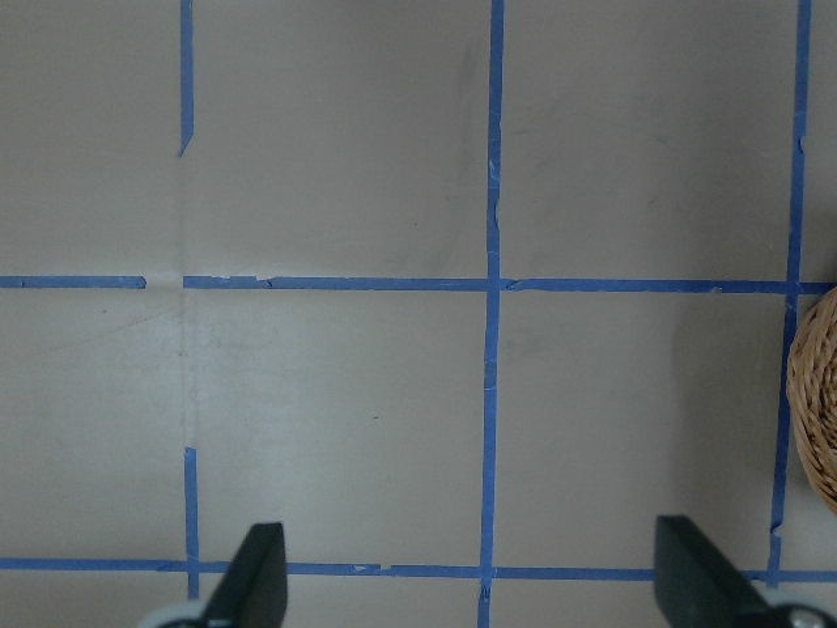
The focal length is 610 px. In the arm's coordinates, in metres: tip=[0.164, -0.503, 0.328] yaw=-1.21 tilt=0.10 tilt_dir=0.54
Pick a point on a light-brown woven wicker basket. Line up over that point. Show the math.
Light-brown woven wicker basket: at (812, 360)
Where the gripper would land: (445, 379)
Offset right in the image ≈ 0.249 m
Offset up in the image ≈ 0.016 m
Image right, in the arm's axes = (cos(yaw), sin(yaw)) = (cos(-1.21), sin(-1.21)) = (0.353, -0.936)
Image up, in the arm's axes = (-sin(yaw), cos(yaw)) = (0.936, 0.353)
Move = offset right × image right + offset up × image up = 0.249 × (0.353, -0.936) + 0.016 × (0.936, 0.353) = (0.103, -0.227) m
Target = tip + move = (0.164, -0.503) + (0.103, -0.227) = (0.267, -0.730) m
Distance to move = √(0.103² + (-0.227)²) = 0.249 m
Lined up already (within 0.02 m)? 0.249 ≥ 0.02, so no
